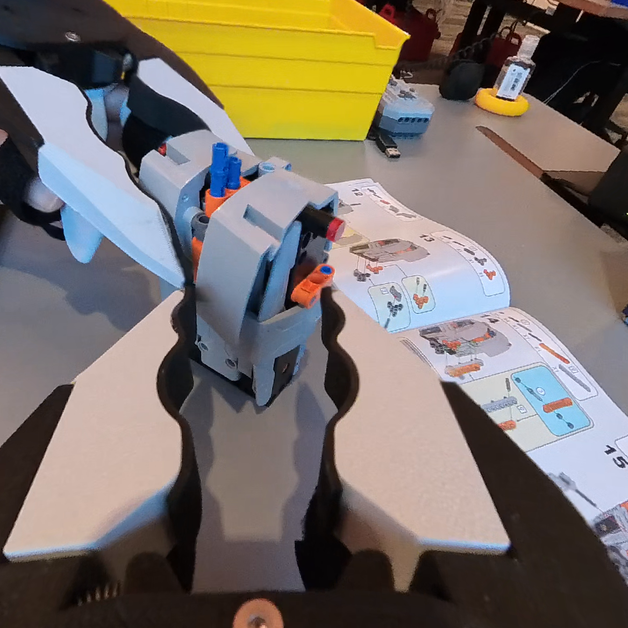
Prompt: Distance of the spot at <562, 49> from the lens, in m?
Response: 2.261m

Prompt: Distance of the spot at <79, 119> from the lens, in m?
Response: 0.149m

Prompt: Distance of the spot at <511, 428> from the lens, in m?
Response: 0.235m

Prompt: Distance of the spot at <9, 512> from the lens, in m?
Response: 0.061m

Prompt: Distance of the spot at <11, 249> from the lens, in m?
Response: 0.263m

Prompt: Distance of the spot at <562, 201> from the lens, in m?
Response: 0.461m

